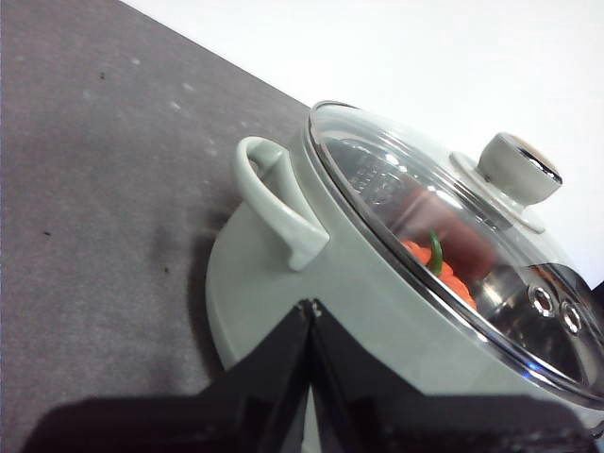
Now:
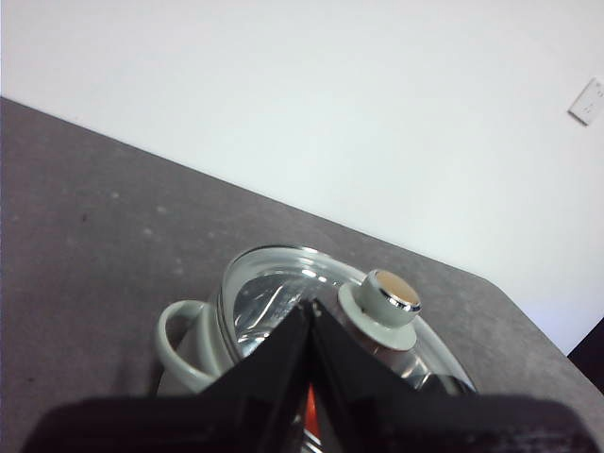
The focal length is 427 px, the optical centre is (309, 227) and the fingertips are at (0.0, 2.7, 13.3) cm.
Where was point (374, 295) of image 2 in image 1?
[508, 155]
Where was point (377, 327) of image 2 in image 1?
[504, 199]
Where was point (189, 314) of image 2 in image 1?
[265, 158]
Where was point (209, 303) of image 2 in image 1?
[290, 150]
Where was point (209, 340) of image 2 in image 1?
[298, 186]
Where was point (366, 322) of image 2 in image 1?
[492, 191]
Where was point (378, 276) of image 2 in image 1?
[512, 136]
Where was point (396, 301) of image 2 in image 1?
[539, 163]
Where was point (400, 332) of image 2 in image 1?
[530, 209]
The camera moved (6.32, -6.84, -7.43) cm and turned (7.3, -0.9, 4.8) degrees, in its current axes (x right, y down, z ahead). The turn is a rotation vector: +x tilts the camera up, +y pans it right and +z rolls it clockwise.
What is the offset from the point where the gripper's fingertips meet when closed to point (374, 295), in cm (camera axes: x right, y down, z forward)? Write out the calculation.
Match in image 1: (508, 155)
Lens distortion: small
Corrected for the turn = (508, 155) rotated by (-7.3, 0.9, -4.8) degrees = (509, 193)
Parallax in x = 509 - 374 = 135 px
Pixels from centre = 509 - 309 = 200 px
Depth = (focal length × move right - pixels from centre × move ahead) / parallax = (427 × 6.32 - 200 × (-7.43)) / 135 = (2698.64 - (-1486)) / 135 = 4184.64 / 135 = 31.0 cm
Right of the camera = (x - centre x) × depth / focal length = (374 - 309) × 31.0 / 427 = 4.7 cm
Down from the camera = (y - centre y) × depth / focal length = (295 - 227) × 31.0 / 427 = 4.9 cm
Offset = (right, down, depth) - fingertips = (4.7, 4.9, 31.0) - (0.0, 2.7, 13.3) = (4.7, 2.2, 17.7) cm
Between the fingers? no
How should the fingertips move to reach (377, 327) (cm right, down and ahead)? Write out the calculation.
Match in image 1: (504, 199)
Lens distortion: small
Corrected for the turn = (504, 199) rotated by (-7.3, 0.9, -4.8) degrees = (511, 237)
Parallax in x = 511 - 377 = 134 px
Pixels from centre = 511 - 309 = 202 px
Depth = (focal length × move right - pixels from centre × move ahead) / parallax = (427 × 6.32 - 202 × (-7.43)) / 134 = (2698.64 - (-1500.86)) / 134 = 4199.5 / 134 = 31.3 cm
Right of the camera = (x - centre x) × depth / focal length = (377 - 309) × 31.3 / 427 = 5.0 cm
Down from the camera = (y - centre y) × depth / focal length = (327 - 227) × 31.3 / 427 = 7.3 cm
Offset = (right, down, depth) - fingertips = (5.0, 7.3, 31.3) - (0.0, 2.7, 13.3) = (5.0, 4.6, 18.0) cm
Between the fingers? no
